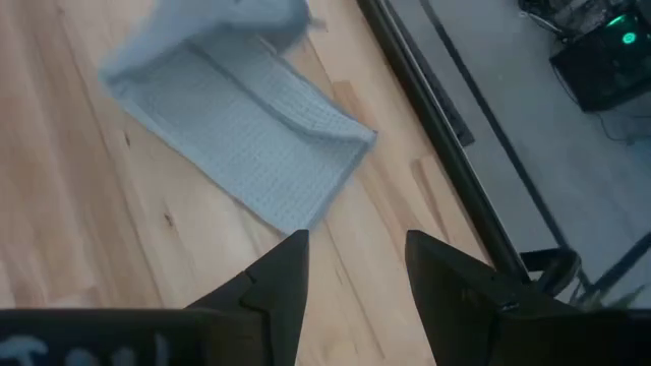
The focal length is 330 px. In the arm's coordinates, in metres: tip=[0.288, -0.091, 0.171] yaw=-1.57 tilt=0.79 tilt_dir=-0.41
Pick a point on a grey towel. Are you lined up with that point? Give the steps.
Grey towel: at (197, 76)
Spot straight below the gripper: (254, 278)
Offset right in the picture ≈ -0.068 m
Offset up in the picture ≈ 0.183 m
Picture right, in the arm's axes = (cos(yaw), sin(yaw)) = (cos(-1.57), sin(-1.57)) = (0.001, -1.000)
Picture up, in the arm's axes = (-sin(yaw), cos(yaw)) = (1.000, 0.001)
Move = offset right × picture right + offset up × picture up = -0.068 × (0.001, -1.000) + 0.183 × (1.000, 0.001) = (0.183, 0.068) m
Goal = tip + move = (0.288, -0.091) + (0.183, 0.068) = (0.471, -0.023) m
Distance to move = √(0.183² + 0.068²) = 0.195 m
Lined up (within 0.02 m)? 0.195 ≥ 0.02, so no
